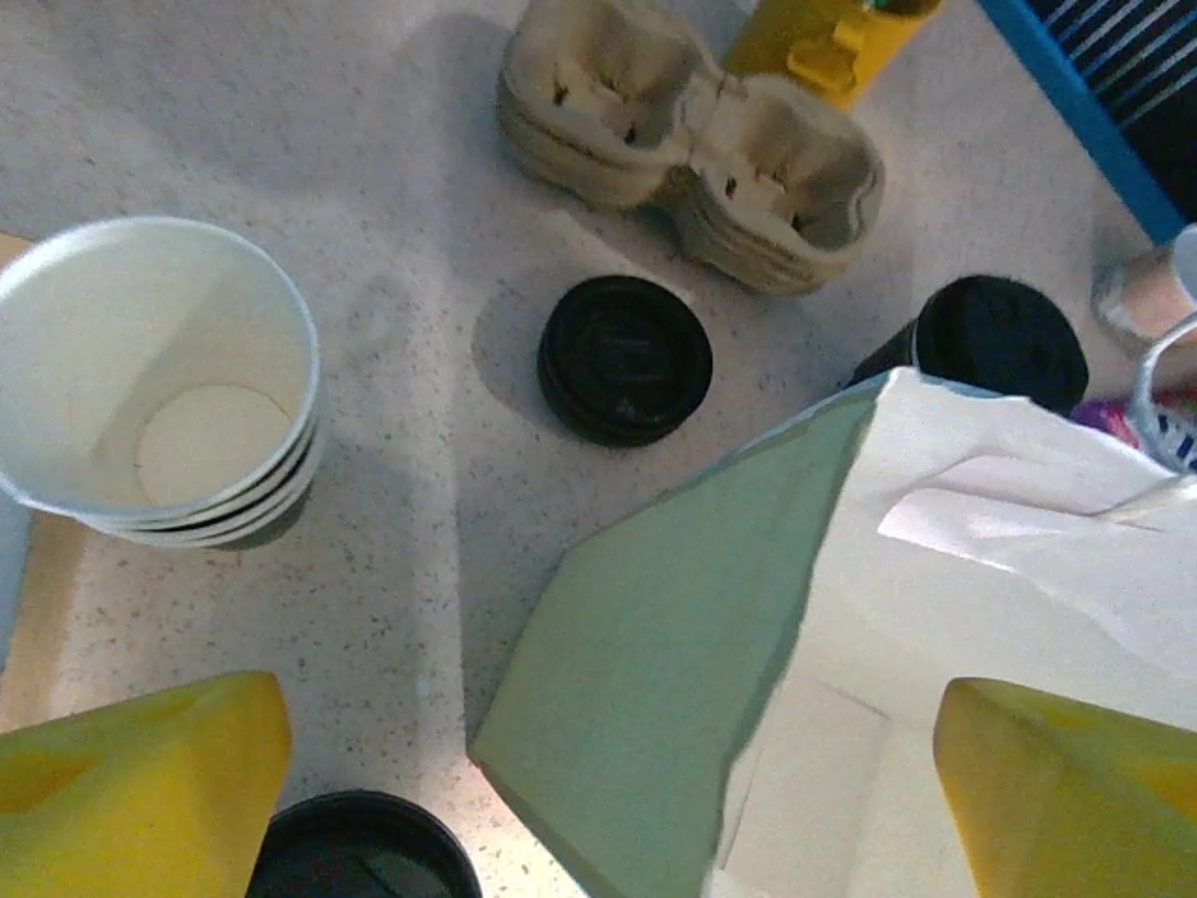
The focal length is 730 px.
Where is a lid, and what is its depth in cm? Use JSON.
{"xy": [627, 362], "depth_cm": 39.0}
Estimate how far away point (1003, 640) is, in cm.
23.5
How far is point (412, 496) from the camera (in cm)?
36.5
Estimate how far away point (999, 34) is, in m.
0.599
